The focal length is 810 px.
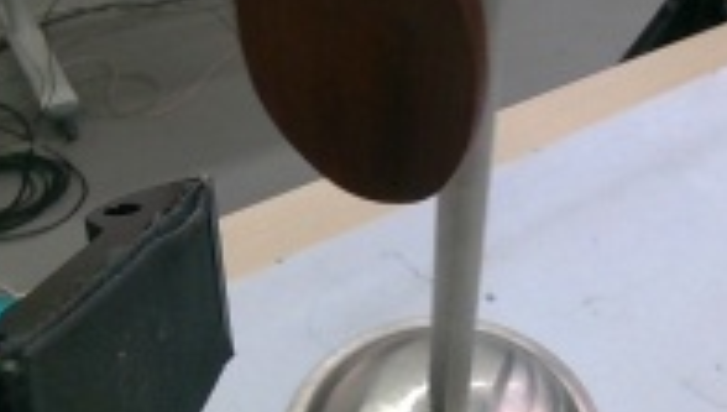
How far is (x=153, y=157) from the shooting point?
64.15 inches

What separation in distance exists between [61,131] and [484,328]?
56.53 inches

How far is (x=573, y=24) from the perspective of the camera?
6.739 ft

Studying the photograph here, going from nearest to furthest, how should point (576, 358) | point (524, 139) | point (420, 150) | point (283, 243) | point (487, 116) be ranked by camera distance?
point (420, 150)
point (487, 116)
point (576, 358)
point (283, 243)
point (524, 139)

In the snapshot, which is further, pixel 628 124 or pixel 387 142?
pixel 628 124

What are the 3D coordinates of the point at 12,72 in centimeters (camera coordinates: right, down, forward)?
(-74.4, -29.1, 186.8)

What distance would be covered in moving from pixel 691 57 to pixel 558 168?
0.245m

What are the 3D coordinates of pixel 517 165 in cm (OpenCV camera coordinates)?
(10.6, -2.8, 54.3)

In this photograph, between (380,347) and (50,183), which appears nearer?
(380,347)

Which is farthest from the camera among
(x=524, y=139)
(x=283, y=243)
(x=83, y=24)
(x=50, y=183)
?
(x=83, y=24)

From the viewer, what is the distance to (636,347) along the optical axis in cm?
41.5

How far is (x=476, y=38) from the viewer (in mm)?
187

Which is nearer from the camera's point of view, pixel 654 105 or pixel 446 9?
pixel 446 9

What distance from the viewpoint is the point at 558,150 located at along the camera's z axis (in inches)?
21.84

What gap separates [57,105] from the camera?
5.376 ft

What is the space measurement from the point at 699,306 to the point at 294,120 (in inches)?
12.11

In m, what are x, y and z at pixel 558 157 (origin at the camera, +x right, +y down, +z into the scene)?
(0.137, -0.034, 0.549)

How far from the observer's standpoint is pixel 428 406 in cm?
38.3

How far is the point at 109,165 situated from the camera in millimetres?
1610

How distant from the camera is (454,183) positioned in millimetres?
275

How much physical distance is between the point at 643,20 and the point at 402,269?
1.862m

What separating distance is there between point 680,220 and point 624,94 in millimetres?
154

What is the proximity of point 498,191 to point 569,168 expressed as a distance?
0.187 ft
